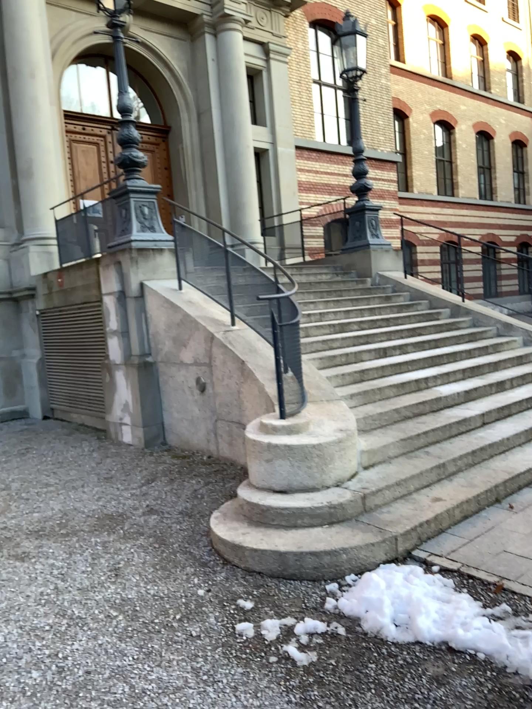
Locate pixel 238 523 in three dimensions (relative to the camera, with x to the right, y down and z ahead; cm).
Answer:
(-17, 114, 382)

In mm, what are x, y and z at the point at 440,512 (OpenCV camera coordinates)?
(1154, 1088, 3879)

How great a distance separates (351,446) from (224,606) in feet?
5.21

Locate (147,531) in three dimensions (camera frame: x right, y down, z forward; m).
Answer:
(-0.82, 1.29, 4.12)

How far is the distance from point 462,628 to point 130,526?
240 cm

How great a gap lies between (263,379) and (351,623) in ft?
7.70

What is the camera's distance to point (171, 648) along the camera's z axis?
2.79m

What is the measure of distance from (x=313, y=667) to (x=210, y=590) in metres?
0.87

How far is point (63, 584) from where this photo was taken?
11.3ft

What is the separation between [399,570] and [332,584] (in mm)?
379

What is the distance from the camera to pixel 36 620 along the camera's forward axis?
3.08 meters

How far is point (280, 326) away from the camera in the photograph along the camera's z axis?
4.23 metres

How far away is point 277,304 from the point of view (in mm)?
4242

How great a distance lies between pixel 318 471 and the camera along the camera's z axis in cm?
402

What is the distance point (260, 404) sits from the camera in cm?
493

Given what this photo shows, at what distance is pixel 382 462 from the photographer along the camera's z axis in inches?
172

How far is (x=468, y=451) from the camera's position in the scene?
4715 millimetres
